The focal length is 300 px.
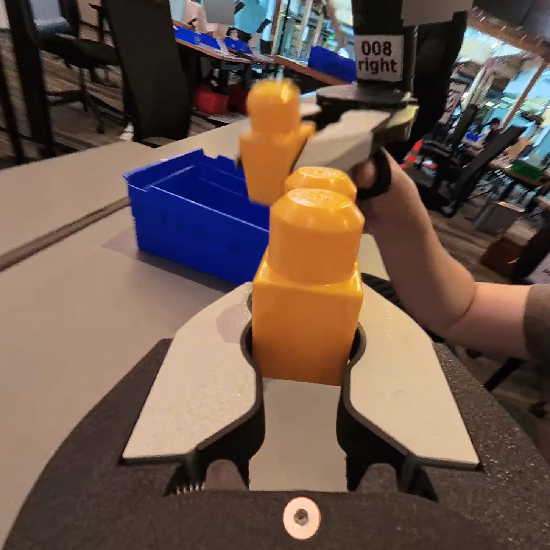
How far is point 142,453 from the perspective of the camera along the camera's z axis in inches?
2.44

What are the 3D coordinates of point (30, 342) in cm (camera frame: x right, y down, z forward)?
(-21.8, 6.3, 29.5)

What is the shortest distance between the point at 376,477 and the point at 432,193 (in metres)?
2.44

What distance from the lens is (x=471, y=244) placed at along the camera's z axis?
324.0cm

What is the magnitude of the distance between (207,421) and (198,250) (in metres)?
0.37

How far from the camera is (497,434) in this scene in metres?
0.06

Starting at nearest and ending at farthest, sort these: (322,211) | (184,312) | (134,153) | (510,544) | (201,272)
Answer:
(510,544) → (322,211) → (184,312) → (201,272) → (134,153)

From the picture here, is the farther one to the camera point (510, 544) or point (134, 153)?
point (134, 153)

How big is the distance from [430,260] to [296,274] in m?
0.35

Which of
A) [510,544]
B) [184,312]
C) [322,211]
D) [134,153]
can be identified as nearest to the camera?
[510,544]

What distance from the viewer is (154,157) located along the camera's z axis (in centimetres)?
75.8

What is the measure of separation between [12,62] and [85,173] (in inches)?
172.13

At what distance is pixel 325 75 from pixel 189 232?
1626mm

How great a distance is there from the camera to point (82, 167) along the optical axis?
0.61 m

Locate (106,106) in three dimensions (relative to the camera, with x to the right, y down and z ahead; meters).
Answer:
(-1.452, -1.451, 3.019)

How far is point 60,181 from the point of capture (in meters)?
0.55

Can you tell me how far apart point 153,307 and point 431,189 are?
7.391ft

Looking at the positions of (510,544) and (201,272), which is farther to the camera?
(201,272)

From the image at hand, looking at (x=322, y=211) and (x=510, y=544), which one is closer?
(x=510, y=544)

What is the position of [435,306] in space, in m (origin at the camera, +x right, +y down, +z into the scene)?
(0.231, 0.045, 0.410)

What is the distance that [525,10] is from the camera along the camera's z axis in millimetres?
4463

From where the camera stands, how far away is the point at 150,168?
43.3 centimetres

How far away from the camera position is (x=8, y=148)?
7.081ft
